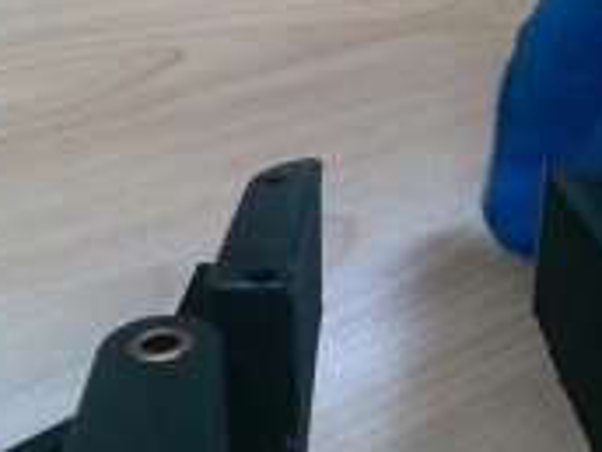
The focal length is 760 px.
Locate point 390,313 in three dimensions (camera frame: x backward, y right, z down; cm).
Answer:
(-16.4, 2.0, 1.9)

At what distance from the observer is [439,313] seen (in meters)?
0.17

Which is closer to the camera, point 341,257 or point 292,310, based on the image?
point 292,310

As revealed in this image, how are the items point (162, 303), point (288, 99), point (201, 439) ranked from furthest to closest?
point (288, 99) → point (162, 303) → point (201, 439)

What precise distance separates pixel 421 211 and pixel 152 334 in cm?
11.5

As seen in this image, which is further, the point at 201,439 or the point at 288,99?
the point at 288,99

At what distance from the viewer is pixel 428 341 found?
16.1 cm

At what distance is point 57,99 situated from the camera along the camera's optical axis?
0.18 meters

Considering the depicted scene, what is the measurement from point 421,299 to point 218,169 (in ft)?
0.18

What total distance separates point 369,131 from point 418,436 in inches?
3.08

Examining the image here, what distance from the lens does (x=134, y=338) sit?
0.243ft

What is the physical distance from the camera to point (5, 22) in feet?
0.65

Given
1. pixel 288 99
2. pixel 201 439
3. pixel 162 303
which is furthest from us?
pixel 288 99

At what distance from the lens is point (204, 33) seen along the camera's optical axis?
0.20 m

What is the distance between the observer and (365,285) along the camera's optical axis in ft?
0.55

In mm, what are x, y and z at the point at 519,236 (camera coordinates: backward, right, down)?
(-160, 47, 2)

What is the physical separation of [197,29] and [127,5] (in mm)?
20

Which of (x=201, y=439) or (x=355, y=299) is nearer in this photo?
(x=201, y=439)

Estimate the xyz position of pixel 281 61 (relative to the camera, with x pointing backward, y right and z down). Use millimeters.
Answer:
(-203, -5, -44)

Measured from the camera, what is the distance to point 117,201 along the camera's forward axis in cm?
17.1

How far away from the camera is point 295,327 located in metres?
0.08

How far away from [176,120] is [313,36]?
0.05 metres

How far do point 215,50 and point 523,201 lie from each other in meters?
0.09
